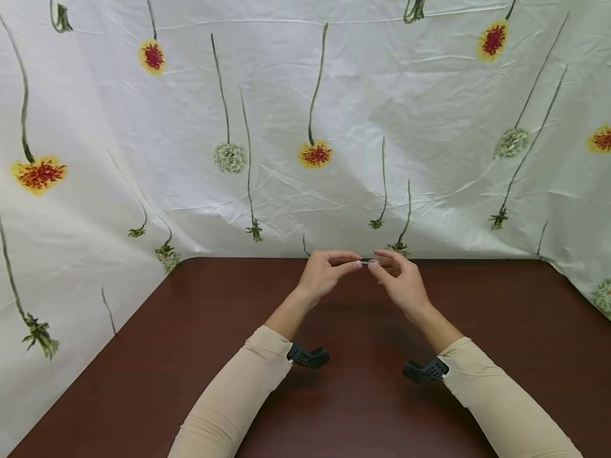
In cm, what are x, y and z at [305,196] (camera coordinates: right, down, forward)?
(0.1, -8.3, 71.1)

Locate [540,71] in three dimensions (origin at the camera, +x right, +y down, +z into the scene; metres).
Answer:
(0.452, -0.337, 0.557)

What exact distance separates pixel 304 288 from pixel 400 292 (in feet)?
0.530

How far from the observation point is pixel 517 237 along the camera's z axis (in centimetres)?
75.7

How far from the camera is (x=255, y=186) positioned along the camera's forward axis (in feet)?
2.393

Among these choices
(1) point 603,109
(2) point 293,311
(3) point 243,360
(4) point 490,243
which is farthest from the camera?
(4) point 490,243

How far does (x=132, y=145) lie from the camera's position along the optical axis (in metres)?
0.698

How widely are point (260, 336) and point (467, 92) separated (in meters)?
0.593

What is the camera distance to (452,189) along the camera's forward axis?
69.0 cm

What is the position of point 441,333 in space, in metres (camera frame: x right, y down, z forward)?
(0.208, 0.179, 0.458)

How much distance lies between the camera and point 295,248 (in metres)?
0.825

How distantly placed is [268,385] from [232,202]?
1.574 feet

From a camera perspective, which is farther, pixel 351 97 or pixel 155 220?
pixel 155 220

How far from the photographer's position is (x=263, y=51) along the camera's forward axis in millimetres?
547

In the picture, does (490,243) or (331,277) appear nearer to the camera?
(331,277)

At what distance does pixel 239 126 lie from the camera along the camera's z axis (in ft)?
2.129

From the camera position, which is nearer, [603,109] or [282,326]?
[282,326]

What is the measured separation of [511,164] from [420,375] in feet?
1.809

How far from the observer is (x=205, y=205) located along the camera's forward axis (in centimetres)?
77.8

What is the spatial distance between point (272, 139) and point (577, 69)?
60.4 cm

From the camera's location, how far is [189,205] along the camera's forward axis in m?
0.783

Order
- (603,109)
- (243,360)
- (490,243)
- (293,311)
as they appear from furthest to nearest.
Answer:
(490,243) → (603,109) → (293,311) → (243,360)

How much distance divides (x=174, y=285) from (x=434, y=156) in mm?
722
